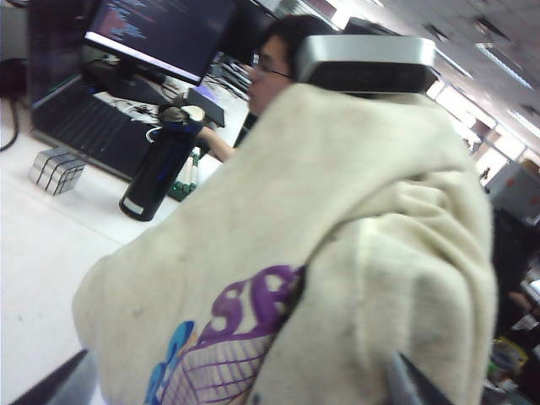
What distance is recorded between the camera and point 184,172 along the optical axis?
3.454 ft

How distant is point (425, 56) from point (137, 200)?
67.8 cm

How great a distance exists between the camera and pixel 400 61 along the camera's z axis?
210mm

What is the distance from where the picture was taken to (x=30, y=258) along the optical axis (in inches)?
22.08

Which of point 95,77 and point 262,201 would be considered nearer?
point 262,201

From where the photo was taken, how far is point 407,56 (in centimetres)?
21.1

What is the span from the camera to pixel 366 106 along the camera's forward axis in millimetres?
191

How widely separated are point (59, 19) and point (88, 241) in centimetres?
55.1

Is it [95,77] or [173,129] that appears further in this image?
[95,77]

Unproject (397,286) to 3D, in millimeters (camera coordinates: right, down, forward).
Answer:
(37, 25, 118)

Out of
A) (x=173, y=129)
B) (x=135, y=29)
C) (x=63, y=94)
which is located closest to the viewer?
(x=173, y=129)

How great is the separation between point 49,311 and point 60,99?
64.1cm

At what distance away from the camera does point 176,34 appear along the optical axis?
1.37 m

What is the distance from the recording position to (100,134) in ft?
3.16

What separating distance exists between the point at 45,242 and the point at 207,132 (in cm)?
82.8

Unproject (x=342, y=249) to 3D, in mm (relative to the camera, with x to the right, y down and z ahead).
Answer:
(22, 16, 130)

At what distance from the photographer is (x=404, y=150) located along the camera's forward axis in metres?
0.17

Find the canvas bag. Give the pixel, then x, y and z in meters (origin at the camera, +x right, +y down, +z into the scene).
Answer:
(337, 254), at (0.020, 0.017, 0.129)
